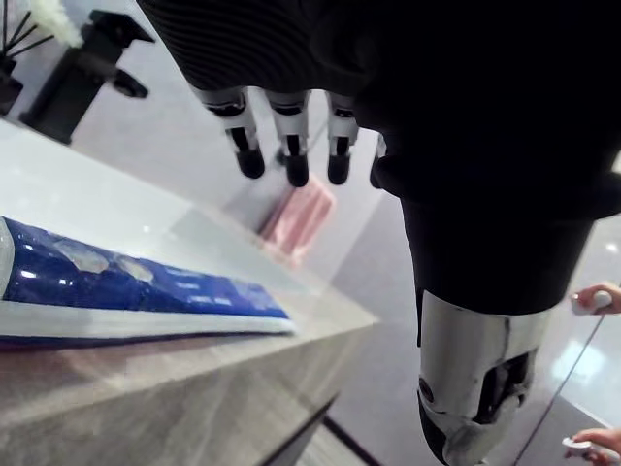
> how far is the spot at pixel (280,79) from the spot at pixel (408,288) in real life
Reply in plain English.
Around 168.3 cm, point to point.
> The spot at pixel (98,450) vs the spot at pixel (364,110): how much deeper into the scene is the first? Reply in plain English.
Depth difference is 4.5 cm.
> Between the spot at pixel (452,412) and the spot at pixel (467,346), what's the distance? Reply in plain English.
Approximately 2.6 cm.
> Compare the spot at pixel (467,346) with the spot at pixel (408,288): which one is closer to the camera? Reply in plain English.
Should be the spot at pixel (467,346).
